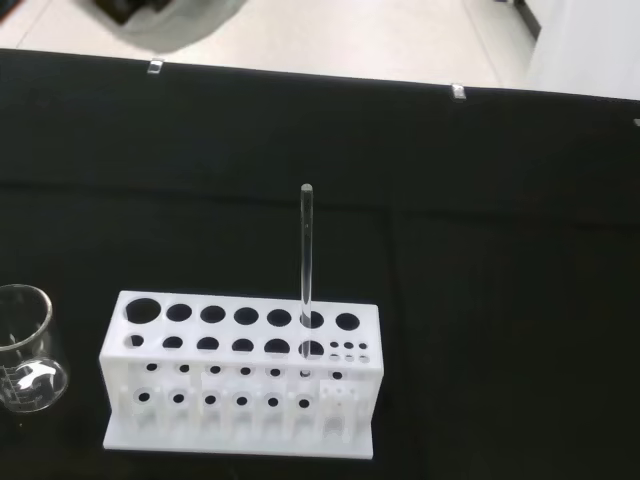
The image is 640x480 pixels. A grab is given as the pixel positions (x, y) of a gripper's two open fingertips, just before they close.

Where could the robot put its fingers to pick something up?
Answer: [[266, 220], [339, 213]]

